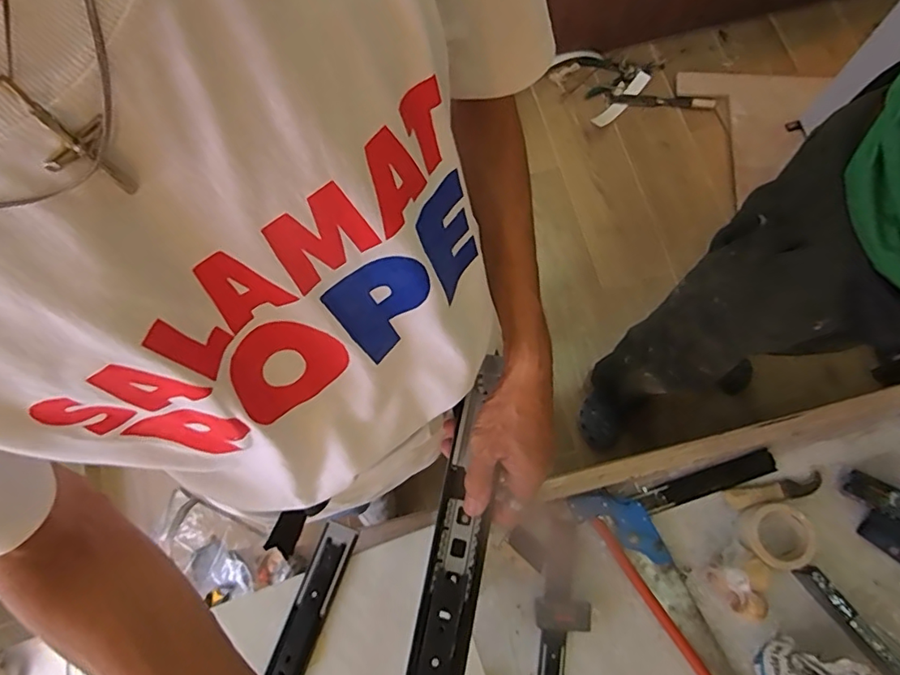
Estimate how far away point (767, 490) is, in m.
0.94
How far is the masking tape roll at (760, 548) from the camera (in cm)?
92.0
